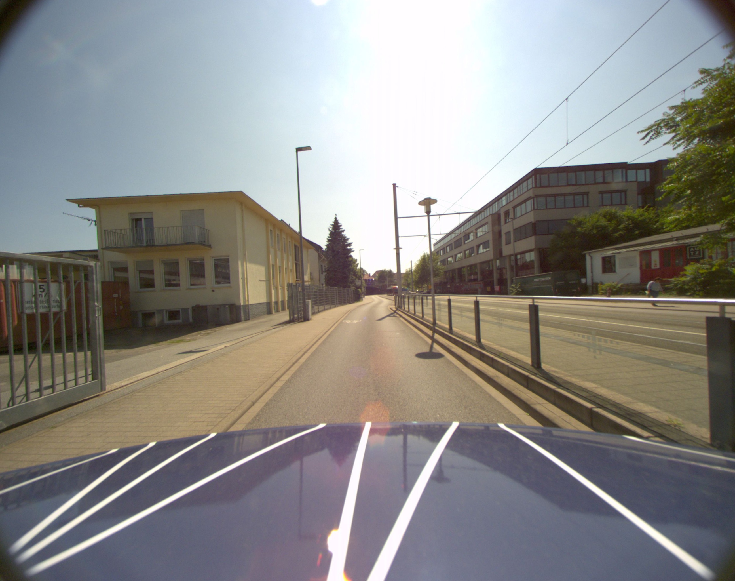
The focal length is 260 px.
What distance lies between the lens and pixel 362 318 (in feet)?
52.0

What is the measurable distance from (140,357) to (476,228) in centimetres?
5847

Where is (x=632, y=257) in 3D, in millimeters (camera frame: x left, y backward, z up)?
(-22451, -21958, 3071)

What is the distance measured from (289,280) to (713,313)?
84.3 ft

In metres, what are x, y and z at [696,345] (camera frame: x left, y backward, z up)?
(-7.01, -5.52, -1.11)

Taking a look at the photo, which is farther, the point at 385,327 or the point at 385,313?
the point at 385,313

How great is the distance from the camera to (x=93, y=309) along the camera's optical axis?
3.90 m

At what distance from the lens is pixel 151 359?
750 cm

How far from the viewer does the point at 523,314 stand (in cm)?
1283

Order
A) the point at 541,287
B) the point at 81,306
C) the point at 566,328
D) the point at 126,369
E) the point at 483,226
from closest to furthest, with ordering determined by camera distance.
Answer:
1. the point at 81,306
2. the point at 126,369
3. the point at 566,328
4. the point at 541,287
5. the point at 483,226

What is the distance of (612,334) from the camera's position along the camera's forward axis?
703cm

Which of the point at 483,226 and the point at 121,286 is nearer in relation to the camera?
the point at 121,286

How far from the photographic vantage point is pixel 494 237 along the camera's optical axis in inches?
1883

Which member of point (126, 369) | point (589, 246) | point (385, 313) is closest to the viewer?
point (126, 369)

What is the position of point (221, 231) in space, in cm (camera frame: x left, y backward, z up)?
(842, -1476, 352)

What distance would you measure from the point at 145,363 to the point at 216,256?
931cm

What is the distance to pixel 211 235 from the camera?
14.8 m

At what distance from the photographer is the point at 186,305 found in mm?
14886

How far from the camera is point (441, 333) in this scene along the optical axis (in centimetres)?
797

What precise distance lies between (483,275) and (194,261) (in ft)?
176

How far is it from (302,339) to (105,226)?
15.0 m

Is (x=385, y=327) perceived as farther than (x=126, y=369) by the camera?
Yes

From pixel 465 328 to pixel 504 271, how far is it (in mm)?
44456
